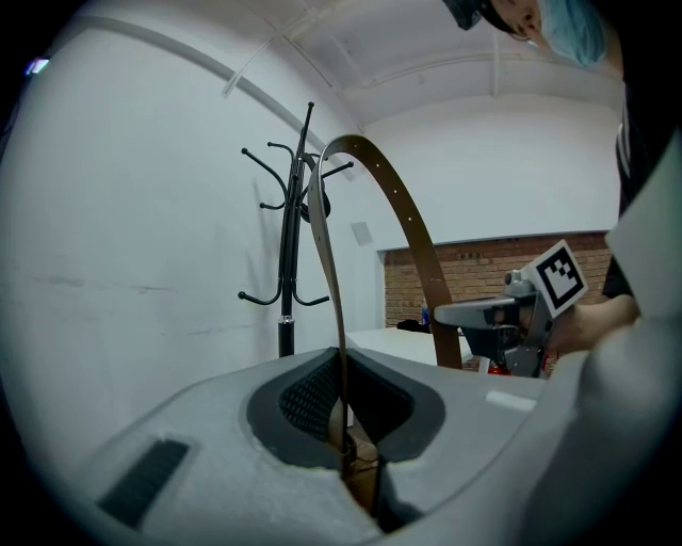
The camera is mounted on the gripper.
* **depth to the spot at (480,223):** 103 centimetres
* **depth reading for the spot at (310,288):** 95 centimetres
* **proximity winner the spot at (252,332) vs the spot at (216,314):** The spot at (216,314)
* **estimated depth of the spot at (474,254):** 112 centimetres
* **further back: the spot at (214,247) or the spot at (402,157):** The spot at (402,157)
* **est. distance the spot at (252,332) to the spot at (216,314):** 17 centimetres
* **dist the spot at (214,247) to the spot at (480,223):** 169 centimetres
